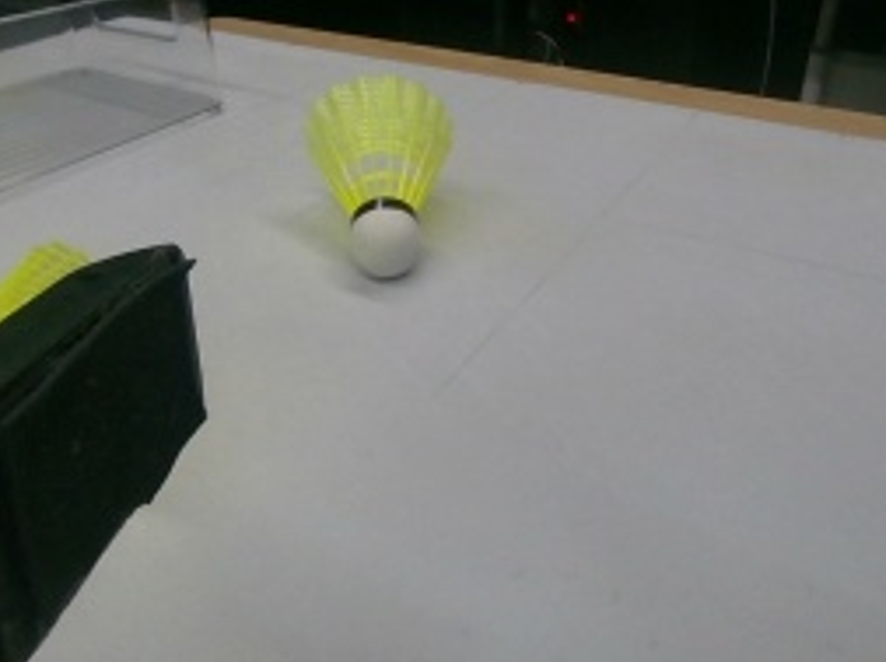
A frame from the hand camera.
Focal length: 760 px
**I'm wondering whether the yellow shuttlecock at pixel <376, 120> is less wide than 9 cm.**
Yes

